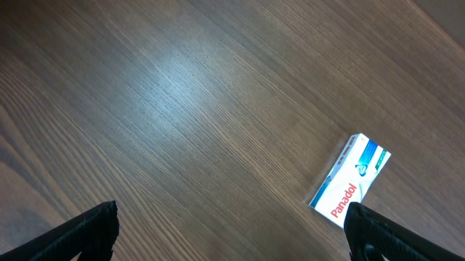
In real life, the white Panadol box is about 4.6 inches long.
